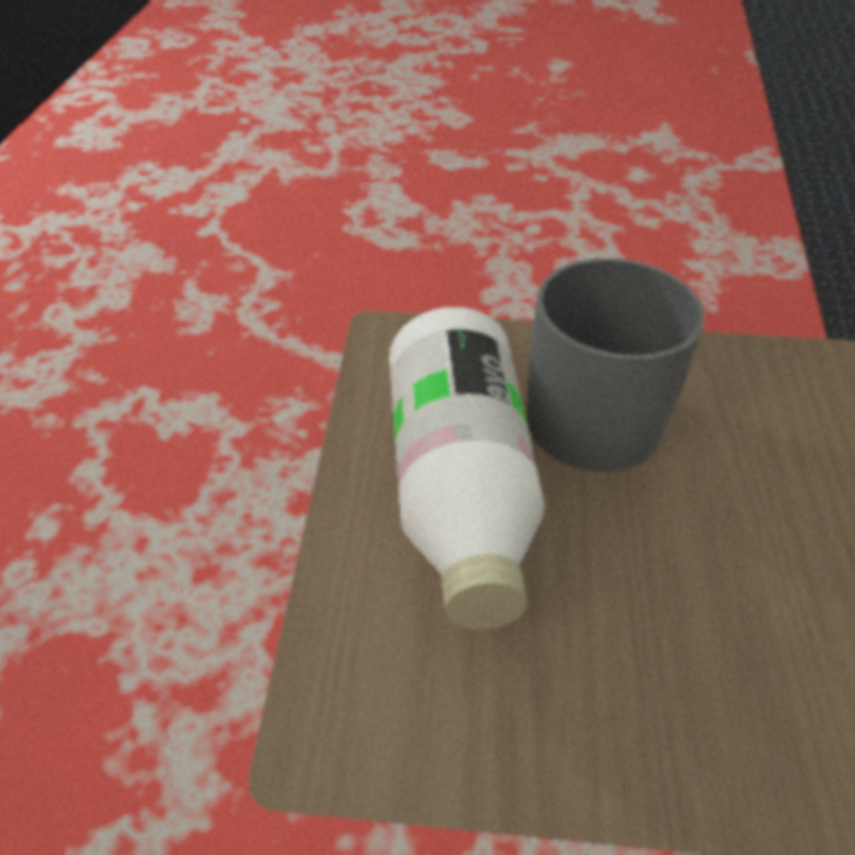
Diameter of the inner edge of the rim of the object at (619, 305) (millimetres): 67 millimetres
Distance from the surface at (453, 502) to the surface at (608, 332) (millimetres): 150 millimetres
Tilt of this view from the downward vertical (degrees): 45°
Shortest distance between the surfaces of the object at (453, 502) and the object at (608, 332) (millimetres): 7 millimetres
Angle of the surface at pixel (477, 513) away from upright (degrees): 61°
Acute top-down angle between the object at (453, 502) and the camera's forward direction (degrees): 6°
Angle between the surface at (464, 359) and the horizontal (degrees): 4°
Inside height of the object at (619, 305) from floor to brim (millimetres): 69 millimetres
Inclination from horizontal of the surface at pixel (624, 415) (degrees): 88°
